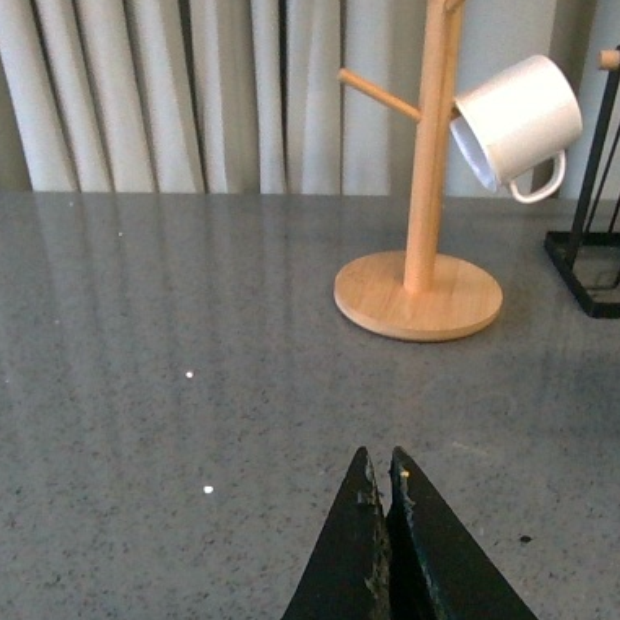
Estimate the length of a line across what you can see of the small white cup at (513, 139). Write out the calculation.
Actual size ≈ 8.3 cm
Edge pixels: (469, 165), (576, 103)
Size in the image = sqrt((576 - 469)^2 + (165 - 103)^2) = 124 px
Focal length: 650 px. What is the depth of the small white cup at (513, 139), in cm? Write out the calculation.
Distance from the camera = focal length * actual size / size in the image = 650 * 8.3 / 124 = 43.5 cm
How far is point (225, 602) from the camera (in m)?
0.275
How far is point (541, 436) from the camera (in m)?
0.370
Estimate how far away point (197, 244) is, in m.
0.597
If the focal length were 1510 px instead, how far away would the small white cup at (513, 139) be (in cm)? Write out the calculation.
Distance from the camera = focal length * actual size / size in the image = 1510 * 8.3 / 124 = 101.1 cm
